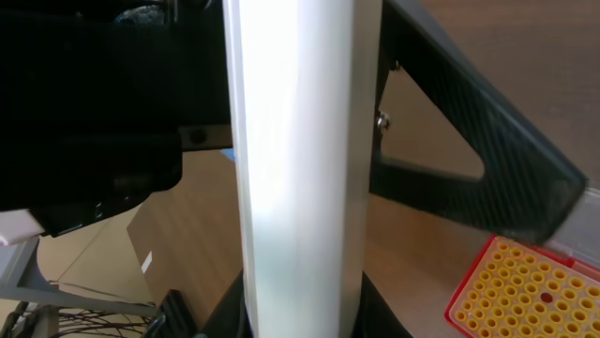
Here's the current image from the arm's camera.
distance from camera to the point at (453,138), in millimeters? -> Close to 365 millimeters.
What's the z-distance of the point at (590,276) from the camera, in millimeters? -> 203 millimeters or so.
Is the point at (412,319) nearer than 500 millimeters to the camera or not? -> yes
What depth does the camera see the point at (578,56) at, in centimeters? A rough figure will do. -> I'd say 32 centimeters.
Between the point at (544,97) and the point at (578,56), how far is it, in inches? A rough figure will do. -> I get 2 inches.
